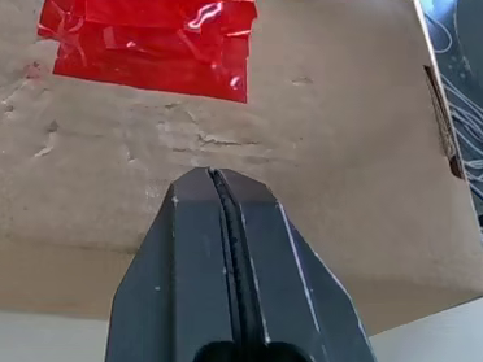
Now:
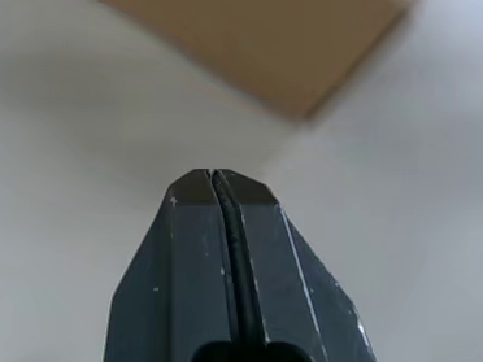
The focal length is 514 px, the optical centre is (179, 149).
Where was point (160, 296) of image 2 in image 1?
on the gripper
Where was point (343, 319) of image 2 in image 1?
on the gripper
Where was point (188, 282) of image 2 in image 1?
on the gripper
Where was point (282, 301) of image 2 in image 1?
on the gripper
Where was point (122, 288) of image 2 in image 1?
on the gripper
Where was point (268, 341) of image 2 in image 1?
on the gripper
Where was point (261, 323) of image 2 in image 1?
on the gripper
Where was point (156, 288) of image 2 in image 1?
on the gripper
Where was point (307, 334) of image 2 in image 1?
on the gripper
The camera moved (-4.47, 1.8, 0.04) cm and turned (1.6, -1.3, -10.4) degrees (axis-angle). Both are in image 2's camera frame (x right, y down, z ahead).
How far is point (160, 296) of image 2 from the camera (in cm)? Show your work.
Same point in image 1: it moves with the camera, so can't triangulate
Depth by eye ~ 6.3 cm
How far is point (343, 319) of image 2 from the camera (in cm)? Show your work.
Same point in image 1: it moves with the camera, so can't triangulate
Depth by eye ~ 6.1 cm
